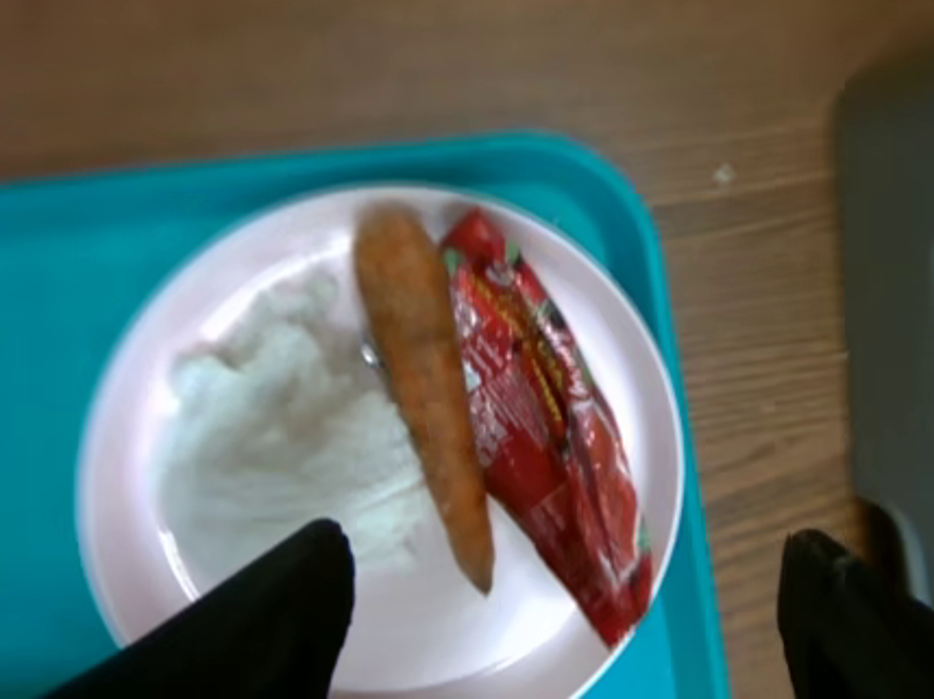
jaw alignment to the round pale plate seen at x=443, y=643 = 4.2cm to the left / 13.8cm down
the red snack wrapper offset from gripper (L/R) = 0.5cm to the left
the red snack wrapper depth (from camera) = 22.6cm
